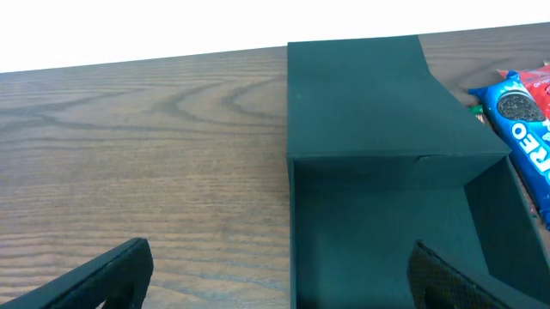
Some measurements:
Q: How far does the camera sit from the box @ (x=401, y=178), in millimetres? Leave out the unit.
A: 298
Q: Distance of the blue Oreo biscuit packet @ (x=520, y=123) from the gripper fingertips, in millimetres? Leave out the unit.
A: 350
Q: Is the gripper currently to the right of the box @ (x=401, y=178), so that it must move left?
A: No.
